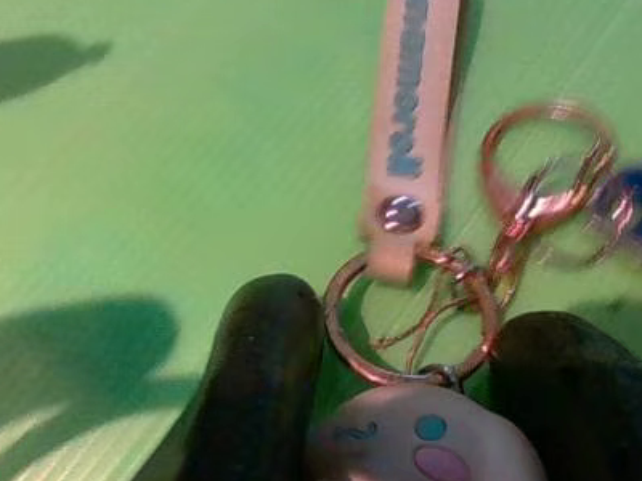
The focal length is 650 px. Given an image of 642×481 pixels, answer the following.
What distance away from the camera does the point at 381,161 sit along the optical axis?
111mm

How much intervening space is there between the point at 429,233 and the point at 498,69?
0.040 metres

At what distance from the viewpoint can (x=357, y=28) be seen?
0.137 m

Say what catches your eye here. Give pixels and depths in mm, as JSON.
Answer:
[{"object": "keys", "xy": [554, 196], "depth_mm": 110}, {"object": "pale strap", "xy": [413, 79], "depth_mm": 114}]

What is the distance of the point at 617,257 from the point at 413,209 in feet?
0.119

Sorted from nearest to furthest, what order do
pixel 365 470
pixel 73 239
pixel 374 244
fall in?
pixel 365 470, pixel 374 244, pixel 73 239

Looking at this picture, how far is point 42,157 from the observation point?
0.460 ft

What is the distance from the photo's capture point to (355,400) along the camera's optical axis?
3.45 inches

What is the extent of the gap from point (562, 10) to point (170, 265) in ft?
0.296

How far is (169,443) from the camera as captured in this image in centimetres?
6.7

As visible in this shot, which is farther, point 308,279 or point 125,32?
point 125,32

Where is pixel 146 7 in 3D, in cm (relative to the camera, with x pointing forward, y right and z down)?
(15.1, -3.9, -5.2)

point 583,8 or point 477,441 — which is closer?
point 477,441

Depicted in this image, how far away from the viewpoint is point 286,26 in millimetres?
141

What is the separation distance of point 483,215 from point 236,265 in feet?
0.148

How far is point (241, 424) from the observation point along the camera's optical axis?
0.068 meters

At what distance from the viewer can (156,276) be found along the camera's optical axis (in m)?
0.123

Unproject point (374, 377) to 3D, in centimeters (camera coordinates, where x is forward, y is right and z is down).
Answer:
(10.6, 0.9, 2.3)
